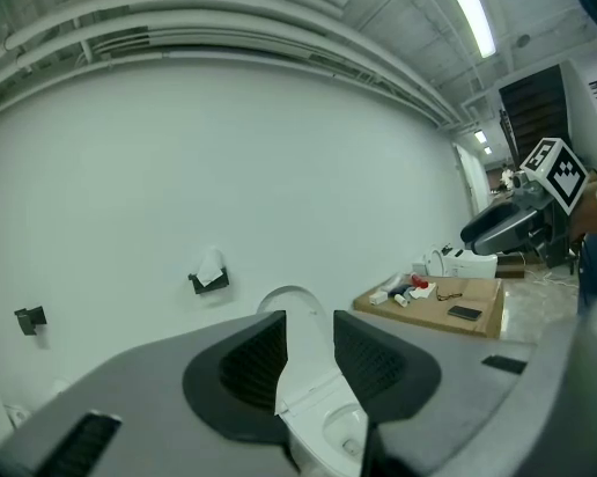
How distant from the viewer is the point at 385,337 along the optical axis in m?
0.070

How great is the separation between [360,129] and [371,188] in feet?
1.933

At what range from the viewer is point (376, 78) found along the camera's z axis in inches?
52.68

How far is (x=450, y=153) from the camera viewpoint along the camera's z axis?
265.5 centimetres

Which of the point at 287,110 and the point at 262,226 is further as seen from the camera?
the point at 287,110

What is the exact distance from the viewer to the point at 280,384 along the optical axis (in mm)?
662

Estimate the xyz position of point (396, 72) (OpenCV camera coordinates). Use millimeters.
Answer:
(1006, -1745, 1211)

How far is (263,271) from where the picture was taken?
0.940m

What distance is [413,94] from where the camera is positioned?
4.855 feet

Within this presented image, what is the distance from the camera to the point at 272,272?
96.1 centimetres

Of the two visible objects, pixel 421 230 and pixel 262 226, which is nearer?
pixel 262 226

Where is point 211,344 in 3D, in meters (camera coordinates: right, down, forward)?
(-0.042, 0.051, 0.073)

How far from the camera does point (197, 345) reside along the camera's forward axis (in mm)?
71

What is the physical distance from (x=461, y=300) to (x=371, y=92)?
2272 millimetres

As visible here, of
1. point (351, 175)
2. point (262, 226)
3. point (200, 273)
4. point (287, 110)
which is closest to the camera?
point (200, 273)

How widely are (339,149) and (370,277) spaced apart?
3.359 ft

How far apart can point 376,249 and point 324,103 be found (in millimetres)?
1298
